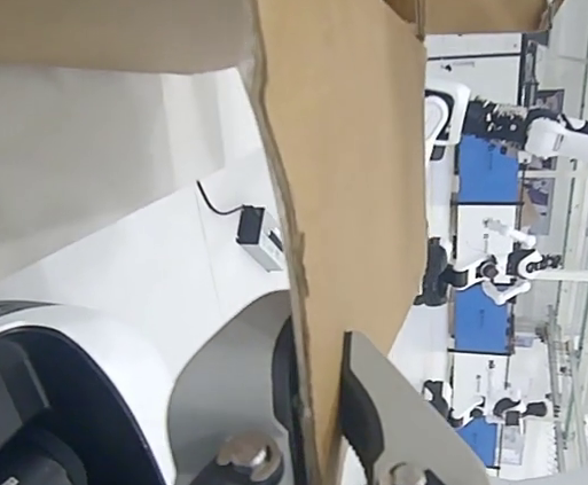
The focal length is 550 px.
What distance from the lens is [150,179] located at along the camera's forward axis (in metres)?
0.381

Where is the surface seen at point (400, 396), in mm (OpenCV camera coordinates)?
(21, 29, 102)

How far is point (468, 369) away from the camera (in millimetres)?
6200

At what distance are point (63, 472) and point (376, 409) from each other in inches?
30.88

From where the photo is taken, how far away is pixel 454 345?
6189 mm

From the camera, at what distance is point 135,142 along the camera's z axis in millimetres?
367

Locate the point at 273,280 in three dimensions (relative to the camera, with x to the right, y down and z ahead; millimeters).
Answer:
(-75, 143, 2084)

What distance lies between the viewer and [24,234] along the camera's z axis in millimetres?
282

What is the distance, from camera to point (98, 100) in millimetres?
336

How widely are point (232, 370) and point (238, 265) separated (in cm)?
177.1

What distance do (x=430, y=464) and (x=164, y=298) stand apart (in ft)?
4.843

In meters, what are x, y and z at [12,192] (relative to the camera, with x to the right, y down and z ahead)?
(-0.136, -0.024, 0.277)

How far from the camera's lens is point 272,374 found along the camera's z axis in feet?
0.337

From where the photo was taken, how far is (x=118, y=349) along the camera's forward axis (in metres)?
0.742

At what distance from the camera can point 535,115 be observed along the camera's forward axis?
7.298ft
